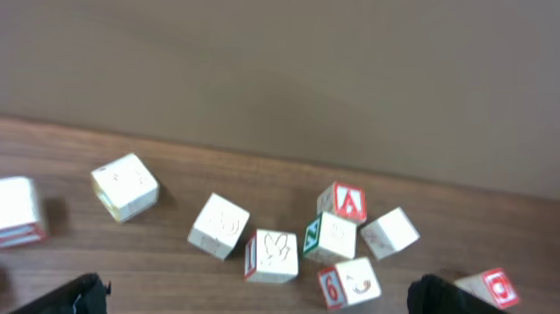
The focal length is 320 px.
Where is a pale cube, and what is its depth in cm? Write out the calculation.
Pixel: (222, 219)
Edge pixels: (205, 251), (231, 203)
Size in pixels = √((231 − 205)² + (251 − 203)²) = 55 px
True size ≈ 3.9 cm
Distance = focal length × true size ÷ size in pixels = 320 × 3.9 ÷ 55 = 22.7 cm
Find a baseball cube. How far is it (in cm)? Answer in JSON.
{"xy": [3, 217], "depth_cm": 17.4}
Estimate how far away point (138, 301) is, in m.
0.202
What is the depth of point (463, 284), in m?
0.283
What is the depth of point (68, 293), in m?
0.079
